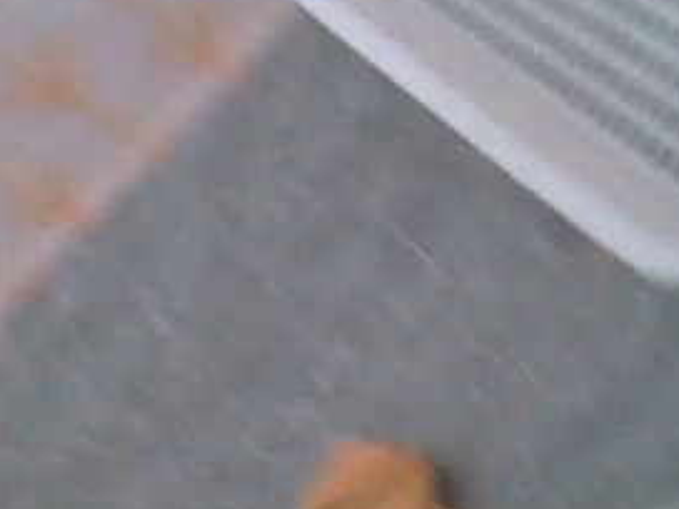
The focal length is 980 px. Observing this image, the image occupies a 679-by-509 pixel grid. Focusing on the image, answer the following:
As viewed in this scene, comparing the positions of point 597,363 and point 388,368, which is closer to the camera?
point 597,363

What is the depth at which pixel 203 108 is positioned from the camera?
2.062 feet

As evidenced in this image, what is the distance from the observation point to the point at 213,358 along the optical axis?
55.7 centimetres

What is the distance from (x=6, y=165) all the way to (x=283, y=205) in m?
0.181

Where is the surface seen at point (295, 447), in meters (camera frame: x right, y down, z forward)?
(-0.023, 0.101, 0.507)

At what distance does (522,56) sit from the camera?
1.647ft

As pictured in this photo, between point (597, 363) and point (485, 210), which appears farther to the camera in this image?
point (485, 210)

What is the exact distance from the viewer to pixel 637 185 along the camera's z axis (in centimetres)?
42.4

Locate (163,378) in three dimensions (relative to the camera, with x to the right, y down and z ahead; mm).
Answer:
(-104, 73, 573)

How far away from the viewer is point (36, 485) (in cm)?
60.2

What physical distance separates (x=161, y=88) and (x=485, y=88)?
248 millimetres

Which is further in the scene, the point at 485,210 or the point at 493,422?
the point at 485,210

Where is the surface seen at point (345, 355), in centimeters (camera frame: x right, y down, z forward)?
(0.3, 5.3, 50.7)

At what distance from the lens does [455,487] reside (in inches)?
17.76

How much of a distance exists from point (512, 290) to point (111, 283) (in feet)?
0.908

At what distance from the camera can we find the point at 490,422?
452mm

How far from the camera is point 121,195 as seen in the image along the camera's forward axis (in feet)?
2.115

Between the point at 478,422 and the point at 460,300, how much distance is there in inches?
2.45

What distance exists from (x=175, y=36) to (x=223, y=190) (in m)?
0.099

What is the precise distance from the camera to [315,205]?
0.553 meters

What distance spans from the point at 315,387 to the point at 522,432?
0.119 m
